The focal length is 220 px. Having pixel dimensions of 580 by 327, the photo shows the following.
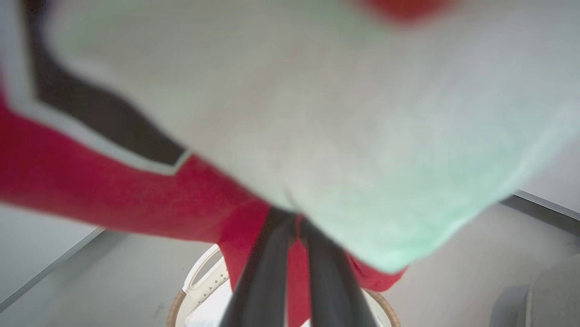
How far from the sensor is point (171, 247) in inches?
21.29

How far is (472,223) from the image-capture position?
526 mm

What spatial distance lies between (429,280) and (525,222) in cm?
31.1

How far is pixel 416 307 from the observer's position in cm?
41.8

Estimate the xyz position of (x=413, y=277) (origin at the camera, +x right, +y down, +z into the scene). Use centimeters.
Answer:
(25.7, 23.8, 45.5)

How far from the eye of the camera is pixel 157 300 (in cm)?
45.5

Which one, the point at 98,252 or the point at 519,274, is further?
the point at 98,252

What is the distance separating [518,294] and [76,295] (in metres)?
0.94

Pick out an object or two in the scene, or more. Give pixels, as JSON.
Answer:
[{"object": "basket", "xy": [204, 284]}]

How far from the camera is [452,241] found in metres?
0.50

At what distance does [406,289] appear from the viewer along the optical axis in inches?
17.30

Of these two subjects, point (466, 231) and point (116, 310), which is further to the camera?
point (466, 231)

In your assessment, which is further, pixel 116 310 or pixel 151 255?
pixel 151 255

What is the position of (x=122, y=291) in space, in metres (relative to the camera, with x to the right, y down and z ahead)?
(-0.365, 0.281, 0.471)

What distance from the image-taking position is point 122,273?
0.50m

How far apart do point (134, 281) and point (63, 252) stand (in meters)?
0.17

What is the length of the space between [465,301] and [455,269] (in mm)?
64

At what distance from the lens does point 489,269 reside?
0.45 meters
